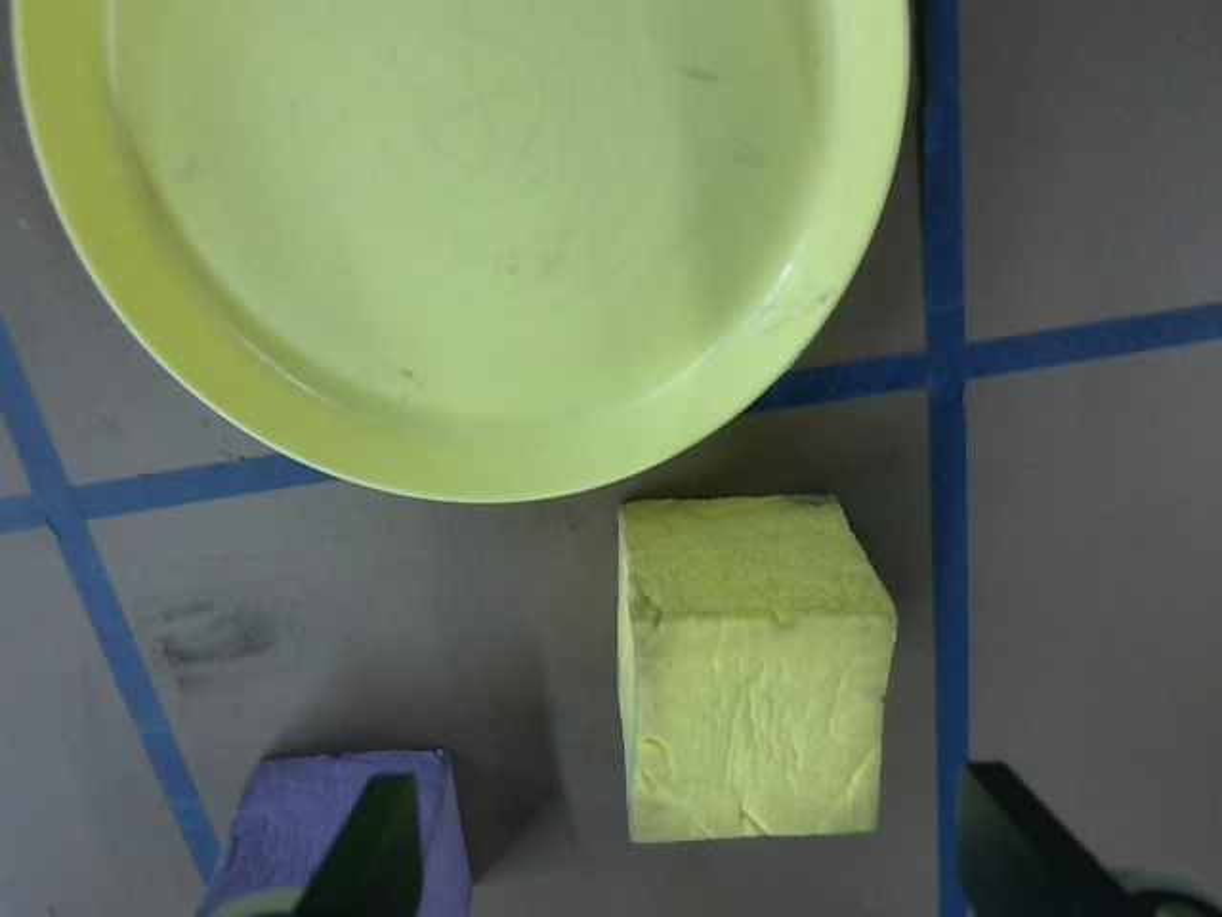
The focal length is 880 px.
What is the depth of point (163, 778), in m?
0.269
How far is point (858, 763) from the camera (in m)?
0.198
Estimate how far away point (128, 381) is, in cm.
22.3
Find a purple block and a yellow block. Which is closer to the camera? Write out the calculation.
Purple block: pixel (296, 812), depth ≈ 24.5 cm
Yellow block: pixel (755, 669), depth ≈ 19.0 cm
Comparison: 19.0 < 24.5
Answer: yellow block
